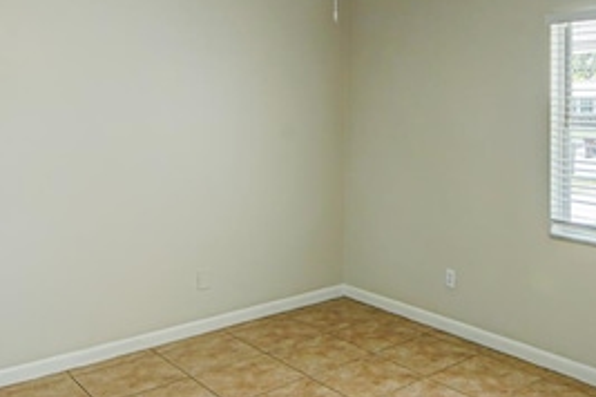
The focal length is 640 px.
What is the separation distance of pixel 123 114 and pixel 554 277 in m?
2.80

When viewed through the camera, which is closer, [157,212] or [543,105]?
[543,105]

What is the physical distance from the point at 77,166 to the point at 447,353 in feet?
8.21

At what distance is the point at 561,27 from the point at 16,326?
11.5 feet

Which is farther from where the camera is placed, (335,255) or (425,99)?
(335,255)

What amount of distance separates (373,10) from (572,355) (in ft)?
9.17

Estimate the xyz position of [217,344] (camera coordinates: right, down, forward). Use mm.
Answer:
(-467, 897, 4440)

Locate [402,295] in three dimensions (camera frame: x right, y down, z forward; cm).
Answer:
(79, 69, 479)

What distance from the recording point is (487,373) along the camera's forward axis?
12.3 feet

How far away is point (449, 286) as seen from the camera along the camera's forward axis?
440cm

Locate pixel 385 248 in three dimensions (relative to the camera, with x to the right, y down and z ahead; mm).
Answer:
(678, 364, 4911)

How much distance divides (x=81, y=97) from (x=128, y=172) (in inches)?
21.5

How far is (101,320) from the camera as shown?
4303mm

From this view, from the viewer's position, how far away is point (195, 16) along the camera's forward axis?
14.3 feet

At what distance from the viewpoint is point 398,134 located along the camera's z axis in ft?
15.4

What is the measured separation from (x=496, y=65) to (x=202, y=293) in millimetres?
2483

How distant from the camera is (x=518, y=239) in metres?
3.87

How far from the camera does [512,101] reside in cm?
380

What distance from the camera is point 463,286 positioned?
4.30 m

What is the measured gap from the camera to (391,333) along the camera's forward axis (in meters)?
4.45

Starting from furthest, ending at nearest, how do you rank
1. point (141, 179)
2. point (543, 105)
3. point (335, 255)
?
1. point (335, 255)
2. point (141, 179)
3. point (543, 105)

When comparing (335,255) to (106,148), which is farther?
(335,255)

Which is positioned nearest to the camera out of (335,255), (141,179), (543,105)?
(543,105)
